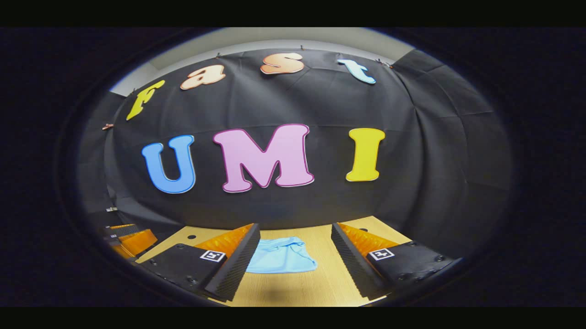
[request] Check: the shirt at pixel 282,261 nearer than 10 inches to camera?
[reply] nope
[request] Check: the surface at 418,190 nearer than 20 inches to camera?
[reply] nope
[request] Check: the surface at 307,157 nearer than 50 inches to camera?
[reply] yep
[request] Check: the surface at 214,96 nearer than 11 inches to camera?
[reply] nope
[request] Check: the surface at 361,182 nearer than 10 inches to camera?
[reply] nope
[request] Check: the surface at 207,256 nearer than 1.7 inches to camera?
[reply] nope
